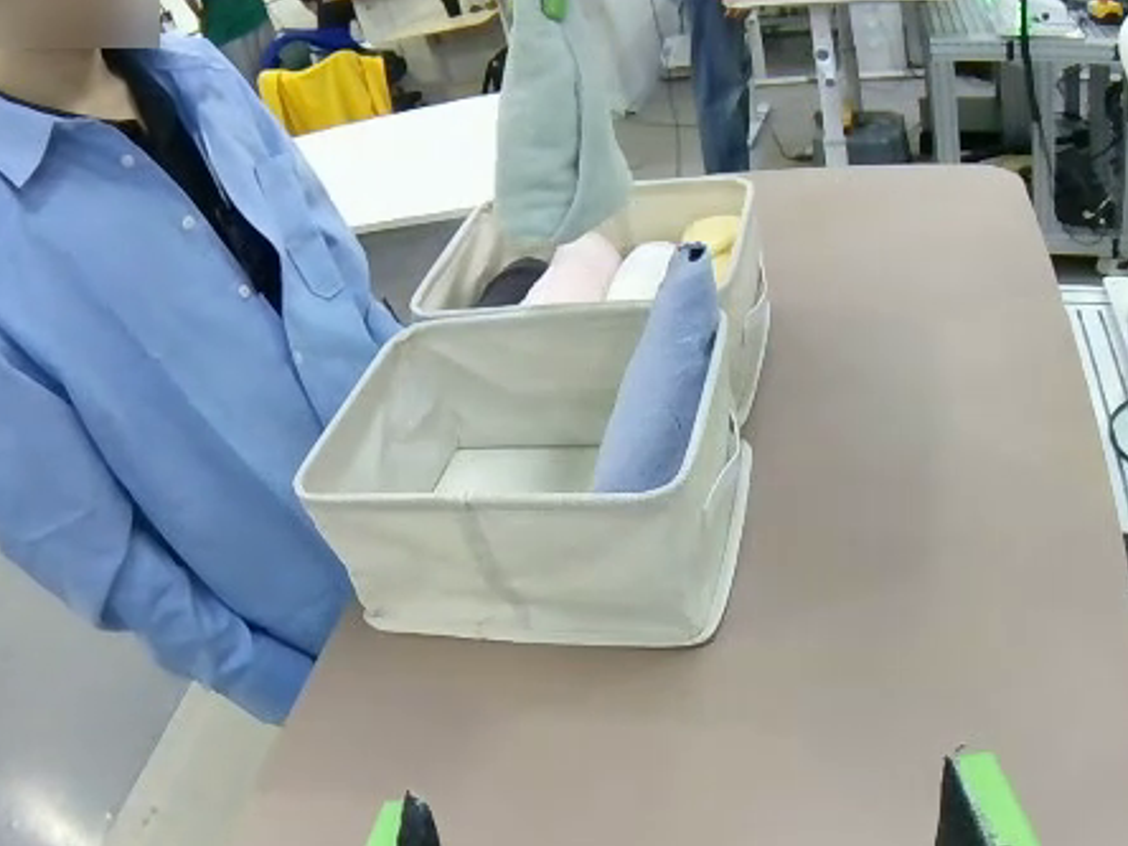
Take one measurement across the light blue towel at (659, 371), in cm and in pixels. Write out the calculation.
True span ≈ 5.4 cm
Opposite edges: (631, 362), (703, 386)
Span in pixels = √((703 − 631)² + (386 − 362)²) = 76 px
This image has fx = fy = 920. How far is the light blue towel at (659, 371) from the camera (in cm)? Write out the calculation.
Distance from the camera = focal length × true span / span in pixels = 920 × 5.4 / 76 = 65.4 cm
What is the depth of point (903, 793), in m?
0.513
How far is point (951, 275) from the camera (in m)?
0.882
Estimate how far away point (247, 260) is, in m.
0.760
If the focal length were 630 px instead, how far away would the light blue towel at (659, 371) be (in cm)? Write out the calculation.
Distance from the camera = focal length × true span / span in pixels = 630 × 5.4 / 76 = 44.8 cm
